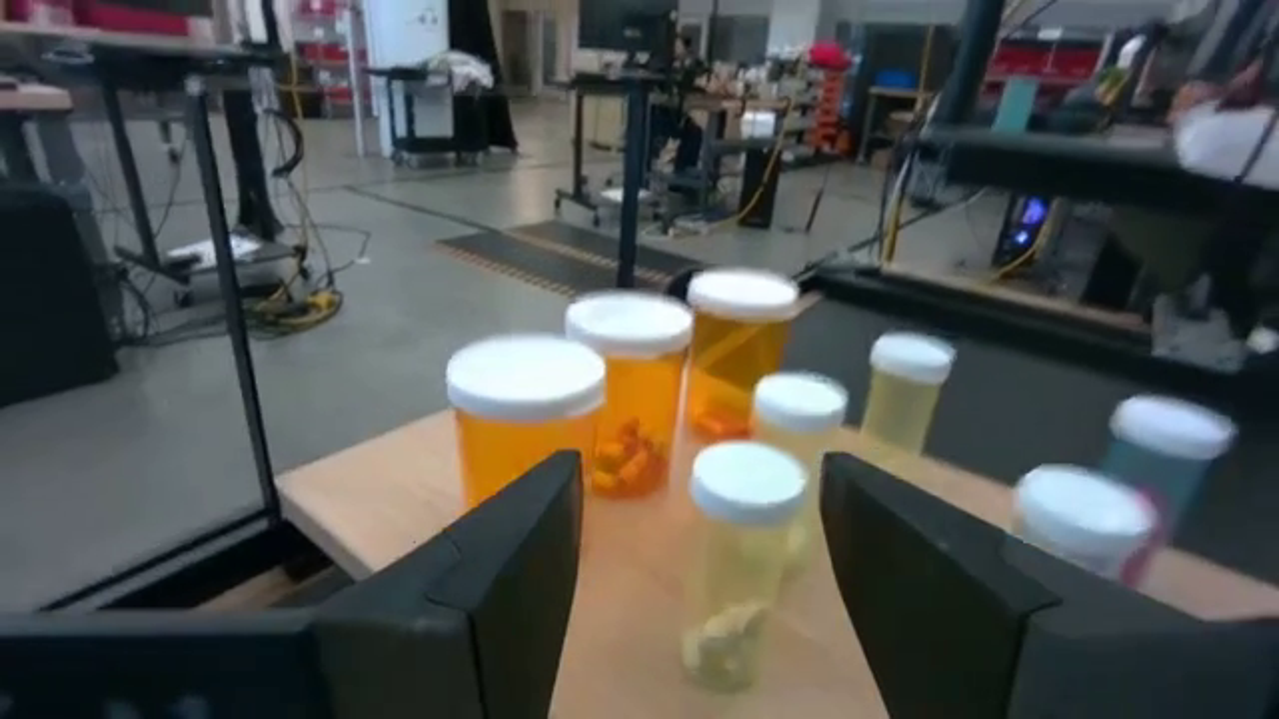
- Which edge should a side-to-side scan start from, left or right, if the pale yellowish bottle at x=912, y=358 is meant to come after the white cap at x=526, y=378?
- Left.
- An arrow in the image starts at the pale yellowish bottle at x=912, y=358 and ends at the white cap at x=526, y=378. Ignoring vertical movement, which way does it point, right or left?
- Left.
